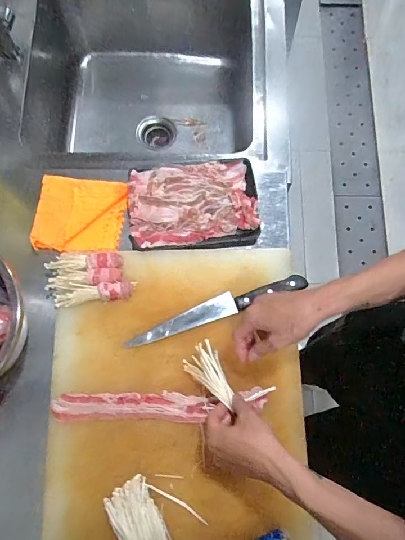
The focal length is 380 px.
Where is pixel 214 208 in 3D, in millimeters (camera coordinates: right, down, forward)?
(22, -102, 666)

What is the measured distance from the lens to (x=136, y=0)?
1.111 metres

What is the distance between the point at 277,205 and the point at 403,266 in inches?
11.76

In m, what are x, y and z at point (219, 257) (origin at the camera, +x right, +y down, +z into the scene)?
(0.030, -0.018, 0.643)

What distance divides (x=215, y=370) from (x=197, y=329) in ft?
0.264

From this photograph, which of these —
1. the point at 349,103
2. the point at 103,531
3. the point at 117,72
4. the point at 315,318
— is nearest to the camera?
the point at 315,318

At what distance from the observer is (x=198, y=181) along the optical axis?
0.681 meters

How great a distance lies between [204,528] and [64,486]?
221mm

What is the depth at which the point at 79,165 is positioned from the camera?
83.3cm

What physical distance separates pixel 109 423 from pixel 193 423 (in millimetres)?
128

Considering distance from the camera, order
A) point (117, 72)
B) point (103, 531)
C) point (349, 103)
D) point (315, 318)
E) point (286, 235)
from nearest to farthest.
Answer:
point (315, 318) → point (103, 531) → point (286, 235) → point (117, 72) → point (349, 103)

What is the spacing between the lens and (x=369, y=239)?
1.507m

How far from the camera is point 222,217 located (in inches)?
26.29

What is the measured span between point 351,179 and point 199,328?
123.5cm

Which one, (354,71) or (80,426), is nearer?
(80,426)

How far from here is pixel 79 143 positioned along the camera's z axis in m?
1.148

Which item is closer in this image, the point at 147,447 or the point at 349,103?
the point at 147,447

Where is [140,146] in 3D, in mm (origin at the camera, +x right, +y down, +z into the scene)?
(-181, -362, 1193)

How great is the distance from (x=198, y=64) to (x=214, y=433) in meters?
1.066

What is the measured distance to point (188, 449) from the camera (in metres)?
0.550

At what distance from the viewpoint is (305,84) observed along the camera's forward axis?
1.627 meters

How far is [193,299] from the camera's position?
0.632 meters

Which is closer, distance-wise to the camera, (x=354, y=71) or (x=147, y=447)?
(x=147, y=447)
